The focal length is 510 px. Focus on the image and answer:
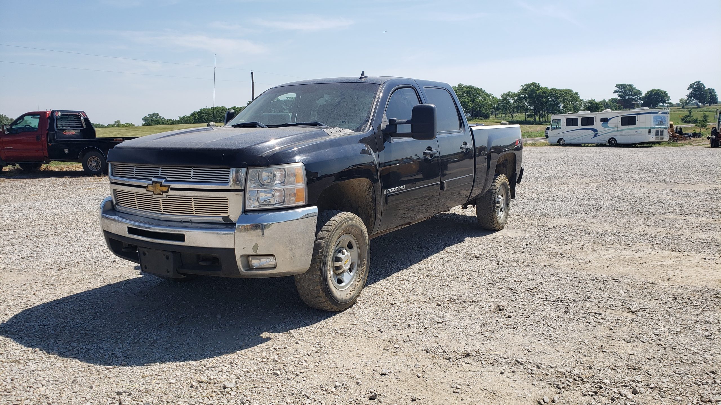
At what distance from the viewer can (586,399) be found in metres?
2.84

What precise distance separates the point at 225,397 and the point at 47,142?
54.1 feet

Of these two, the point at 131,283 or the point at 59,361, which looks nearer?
the point at 59,361

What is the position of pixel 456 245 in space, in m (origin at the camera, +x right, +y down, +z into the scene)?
(1.26, 0.56, 6.66)

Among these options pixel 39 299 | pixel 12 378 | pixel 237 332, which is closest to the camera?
pixel 12 378

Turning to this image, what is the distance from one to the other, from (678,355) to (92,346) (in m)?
3.99

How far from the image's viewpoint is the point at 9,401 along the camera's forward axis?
9.20 feet

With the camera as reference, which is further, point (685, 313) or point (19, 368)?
point (685, 313)

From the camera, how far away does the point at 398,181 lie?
4832 mm

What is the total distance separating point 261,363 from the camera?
131 inches

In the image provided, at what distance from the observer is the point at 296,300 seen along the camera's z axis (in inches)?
178

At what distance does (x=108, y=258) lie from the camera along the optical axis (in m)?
6.06

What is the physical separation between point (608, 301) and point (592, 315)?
434 millimetres

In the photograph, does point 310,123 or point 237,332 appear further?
point 310,123

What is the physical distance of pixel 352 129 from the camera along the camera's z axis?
459 cm

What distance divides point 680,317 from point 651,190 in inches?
338

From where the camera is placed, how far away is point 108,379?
308cm

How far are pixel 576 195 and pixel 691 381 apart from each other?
27.8 feet

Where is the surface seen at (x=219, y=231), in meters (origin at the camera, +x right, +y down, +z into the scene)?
(-0.98, 0.20, 3.52)

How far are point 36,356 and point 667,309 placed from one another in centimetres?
479

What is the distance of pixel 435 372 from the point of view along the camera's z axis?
3.19 metres

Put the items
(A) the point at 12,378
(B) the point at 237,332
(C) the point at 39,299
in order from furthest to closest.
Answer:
(C) the point at 39,299 > (B) the point at 237,332 > (A) the point at 12,378

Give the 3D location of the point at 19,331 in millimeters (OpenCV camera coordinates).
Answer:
(-2578, 974, 3834)
